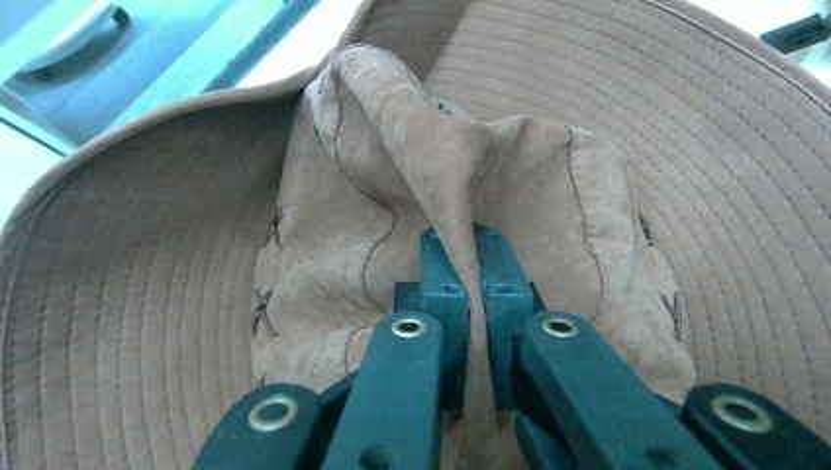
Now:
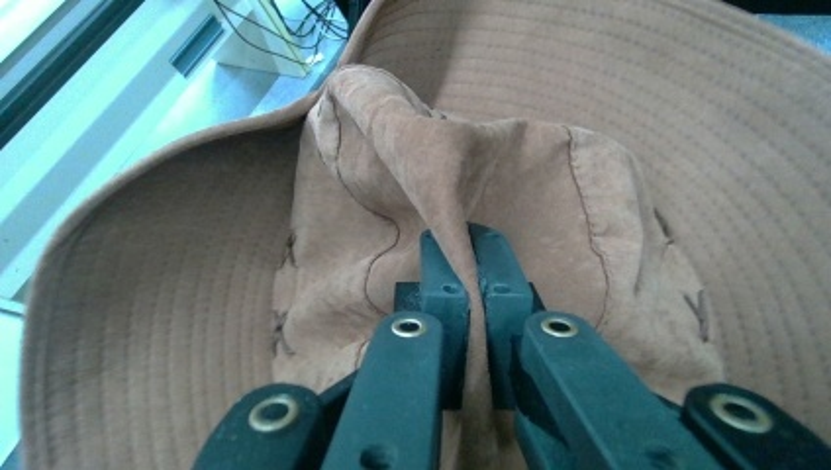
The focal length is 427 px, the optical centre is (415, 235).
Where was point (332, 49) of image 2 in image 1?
out of view
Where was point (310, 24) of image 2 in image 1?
out of view
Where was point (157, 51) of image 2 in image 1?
out of view
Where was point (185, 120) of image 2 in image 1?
out of view
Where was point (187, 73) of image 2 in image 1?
out of view
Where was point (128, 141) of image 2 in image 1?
out of view
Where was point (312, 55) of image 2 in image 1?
out of view
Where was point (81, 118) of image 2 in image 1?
out of view
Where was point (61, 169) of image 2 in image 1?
out of view
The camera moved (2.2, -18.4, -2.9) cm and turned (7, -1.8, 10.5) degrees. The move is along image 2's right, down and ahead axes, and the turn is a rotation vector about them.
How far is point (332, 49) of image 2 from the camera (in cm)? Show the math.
Same point in image 1: out of view, so can't triangulate
Estimated depth ≈ 170.0 cm
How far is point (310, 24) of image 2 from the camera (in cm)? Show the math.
Same point in image 1: out of view, so can't triangulate
Estimated depth ≈ 168.1 cm
